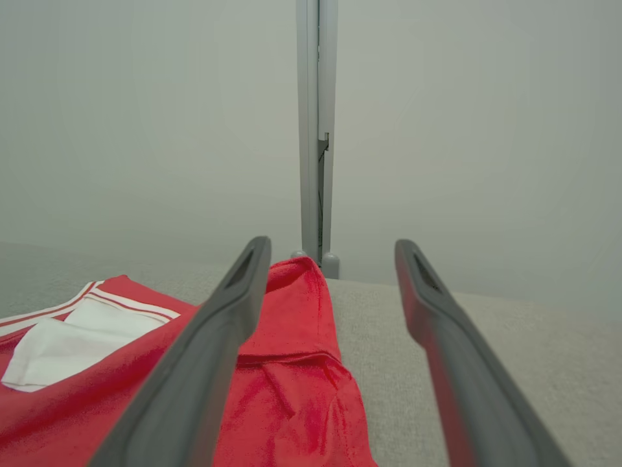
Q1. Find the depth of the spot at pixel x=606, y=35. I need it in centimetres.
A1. 41 centimetres from the camera.

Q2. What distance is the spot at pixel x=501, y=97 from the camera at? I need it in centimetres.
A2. 48 centimetres, roughly.

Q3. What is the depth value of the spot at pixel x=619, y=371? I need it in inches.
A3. It's 10 inches away.

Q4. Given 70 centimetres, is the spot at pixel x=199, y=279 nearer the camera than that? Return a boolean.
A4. true

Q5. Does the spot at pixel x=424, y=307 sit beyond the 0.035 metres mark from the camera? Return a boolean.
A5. true

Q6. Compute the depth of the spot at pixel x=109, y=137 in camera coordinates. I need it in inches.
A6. 27 inches.

